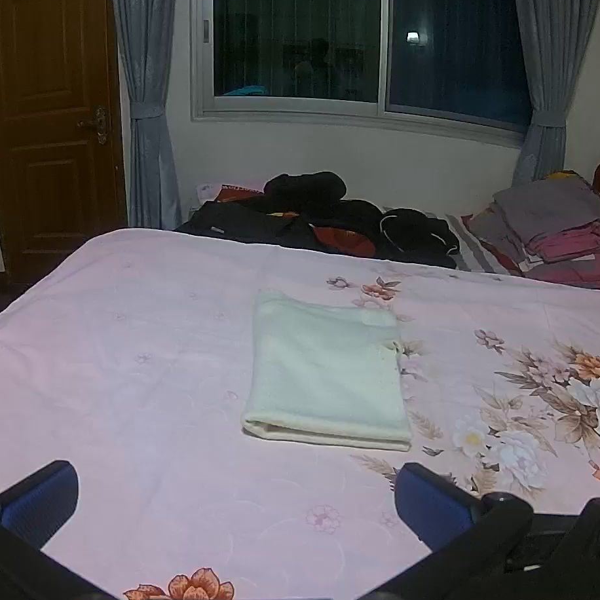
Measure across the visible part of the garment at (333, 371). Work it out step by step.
True span ≈ 18.1 cm
Edge pixels: (253, 362), (399, 379)
Span in the image = √((399 − 253)² + (379 − 362)²) = 147 px
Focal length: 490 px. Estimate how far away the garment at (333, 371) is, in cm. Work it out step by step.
Distance from the camera = focal length × true span / span in the image = 490 × 18.1 / 147 = 60.3 cm
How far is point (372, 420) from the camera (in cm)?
51.8
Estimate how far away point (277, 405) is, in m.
0.53
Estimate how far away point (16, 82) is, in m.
2.06
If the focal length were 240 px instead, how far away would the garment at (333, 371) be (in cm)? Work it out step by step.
Distance from the camera = focal length × true span / span in the image = 240 × 18.1 / 147 = 29.6 cm
